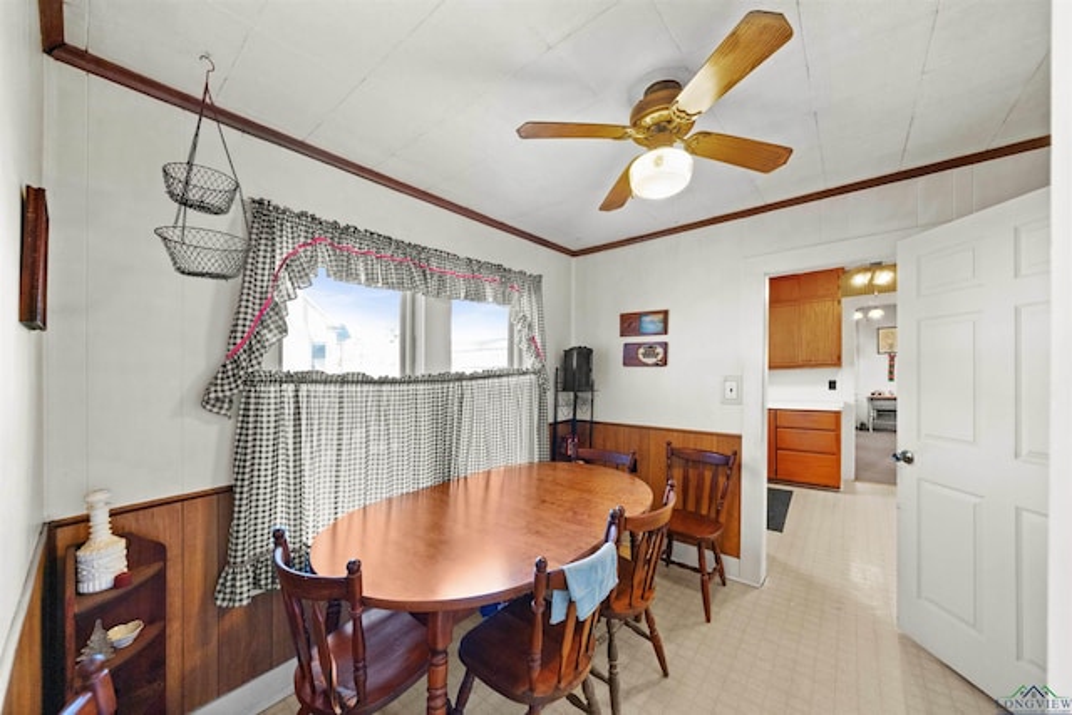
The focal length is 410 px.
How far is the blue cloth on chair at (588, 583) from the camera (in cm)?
123.8
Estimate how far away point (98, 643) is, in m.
1.33
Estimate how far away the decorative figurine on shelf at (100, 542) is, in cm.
135.1
